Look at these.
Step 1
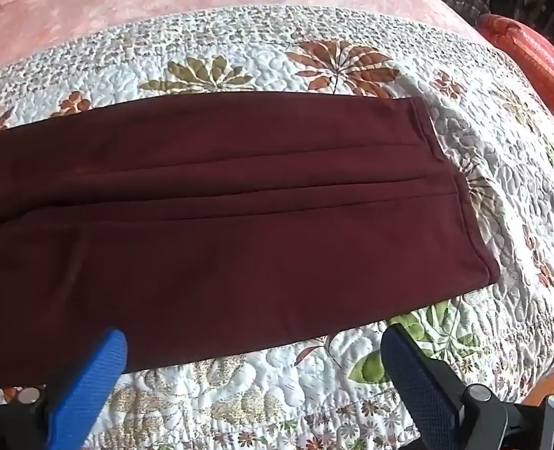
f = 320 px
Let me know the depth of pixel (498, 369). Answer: approx. 0.229 meters
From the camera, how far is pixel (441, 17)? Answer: approx. 0.626 meters
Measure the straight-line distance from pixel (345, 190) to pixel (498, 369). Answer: approx. 0.241 meters
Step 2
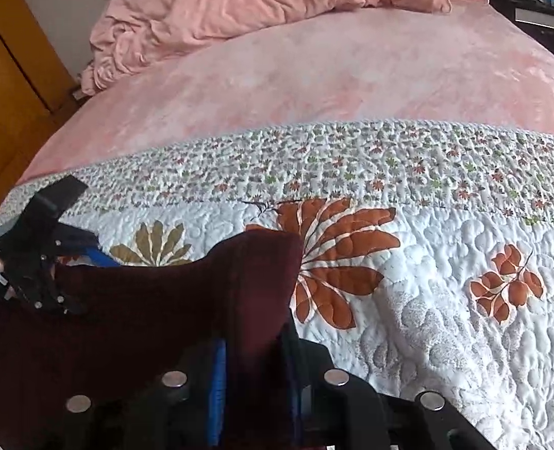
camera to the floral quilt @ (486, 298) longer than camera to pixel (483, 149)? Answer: no
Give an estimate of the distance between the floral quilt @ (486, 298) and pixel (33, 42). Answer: approx. 2.761 meters
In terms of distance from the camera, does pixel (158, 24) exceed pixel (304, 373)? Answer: yes
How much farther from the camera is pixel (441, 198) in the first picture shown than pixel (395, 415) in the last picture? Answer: 0.248 meters
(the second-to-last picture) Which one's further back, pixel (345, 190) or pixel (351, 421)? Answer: pixel (345, 190)
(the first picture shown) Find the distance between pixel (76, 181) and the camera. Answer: approx. 0.271 meters
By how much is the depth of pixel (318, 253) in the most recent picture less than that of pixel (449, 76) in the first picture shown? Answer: 0.157 meters
